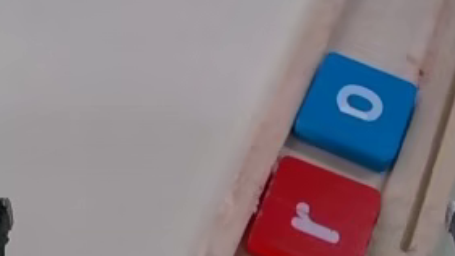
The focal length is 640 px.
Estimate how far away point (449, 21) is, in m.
0.219
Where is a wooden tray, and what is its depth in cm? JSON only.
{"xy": [408, 2], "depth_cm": 22.4}
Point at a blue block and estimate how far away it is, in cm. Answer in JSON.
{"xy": [355, 114], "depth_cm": 19.3}
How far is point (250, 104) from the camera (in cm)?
20.1
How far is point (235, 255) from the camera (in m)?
0.174
